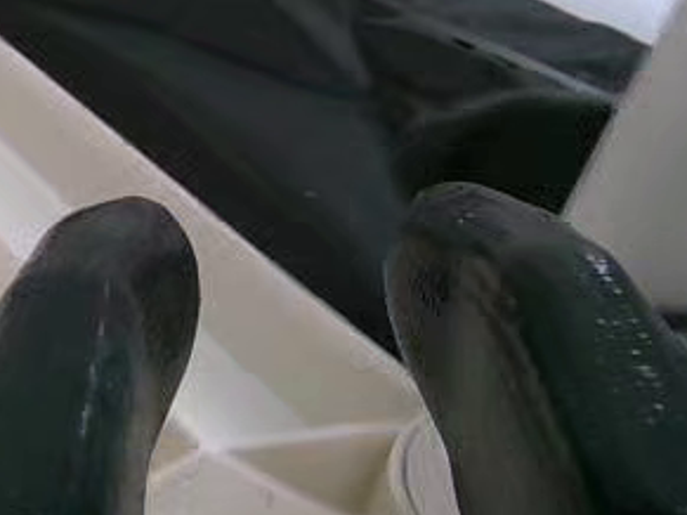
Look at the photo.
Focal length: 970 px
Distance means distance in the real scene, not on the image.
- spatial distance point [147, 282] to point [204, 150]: 0.254 metres
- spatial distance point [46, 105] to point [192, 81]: 0.092 metres
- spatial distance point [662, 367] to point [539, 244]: 0.014 metres
